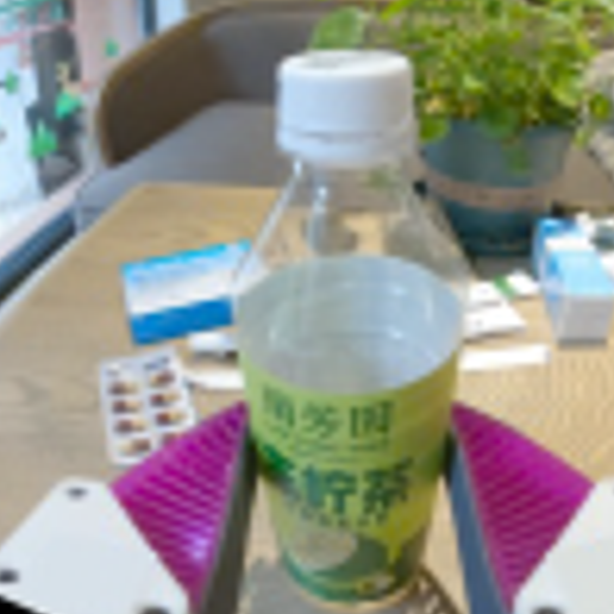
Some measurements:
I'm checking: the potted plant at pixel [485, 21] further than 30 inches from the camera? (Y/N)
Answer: N.
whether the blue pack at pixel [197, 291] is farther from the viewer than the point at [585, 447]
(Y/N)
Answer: Y.
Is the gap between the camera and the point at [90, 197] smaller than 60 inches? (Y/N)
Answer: Y.
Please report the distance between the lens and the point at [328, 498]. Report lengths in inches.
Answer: The camera is 5.3 inches from the point at [328, 498].
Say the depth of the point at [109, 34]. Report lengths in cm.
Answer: 138.0 centimetres.
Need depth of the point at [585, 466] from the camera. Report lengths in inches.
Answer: Around 10.5 inches.
